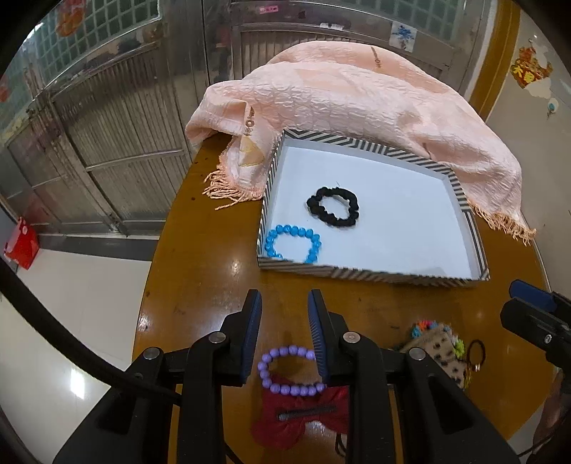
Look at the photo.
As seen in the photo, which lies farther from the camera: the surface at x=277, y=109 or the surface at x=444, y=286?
surface at x=277, y=109
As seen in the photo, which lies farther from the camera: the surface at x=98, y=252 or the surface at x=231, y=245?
surface at x=98, y=252
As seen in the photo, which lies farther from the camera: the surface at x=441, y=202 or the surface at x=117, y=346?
surface at x=117, y=346
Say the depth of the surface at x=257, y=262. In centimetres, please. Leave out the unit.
22.9
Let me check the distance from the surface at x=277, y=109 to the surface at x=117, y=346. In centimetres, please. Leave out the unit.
130.9
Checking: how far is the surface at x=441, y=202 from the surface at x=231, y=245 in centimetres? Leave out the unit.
35.5
